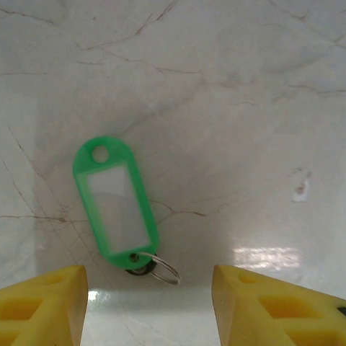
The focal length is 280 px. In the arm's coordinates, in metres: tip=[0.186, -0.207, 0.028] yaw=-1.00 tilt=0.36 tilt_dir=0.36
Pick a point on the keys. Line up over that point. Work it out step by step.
Keys: pixel (115, 209)
Spot straight below the gripper: (147, 266)
Gap right in the picture ≈ -0.011 m
Gap up in the picture ≈ 0.021 m
Picture right, in the arm's axes = (cos(yaw), sin(yaw)) = (cos(-1.00), sin(-1.00)) = (0.540, -0.841)
Picture up, in the arm's axes = (-sin(yaw), cos(yaw)) = (0.841, 0.540)
Move = gap right · picture right + gap up · picture up = -0.011 · (0.540, -0.841) + 0.021 · (0.841, 0.540) = (0.012, 0.021) m
Target = tip + move = (0.186, -0.207) + (0.012, 0.021) = (0.198, -0.186) m
Length of the move = √(0.012² + 0.021²) = 0.024 m
Already lined up (within 0.02 m)? 0.024 ≥ 0.02, so no
